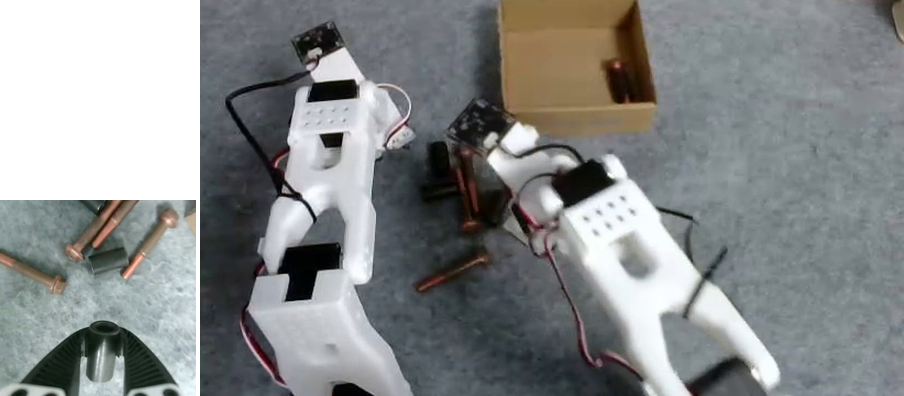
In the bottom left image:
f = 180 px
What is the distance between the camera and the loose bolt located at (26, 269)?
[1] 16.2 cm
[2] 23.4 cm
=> [1] 16.2 cm
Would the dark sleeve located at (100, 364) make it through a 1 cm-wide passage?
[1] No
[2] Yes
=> [1] No
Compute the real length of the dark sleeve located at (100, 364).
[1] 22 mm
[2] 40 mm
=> [2] 40 mm
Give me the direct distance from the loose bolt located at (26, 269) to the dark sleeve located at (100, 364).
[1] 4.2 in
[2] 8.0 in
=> [1] 4.2 in
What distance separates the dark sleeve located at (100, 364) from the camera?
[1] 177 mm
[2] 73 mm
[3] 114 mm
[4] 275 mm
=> [3] 114 mm
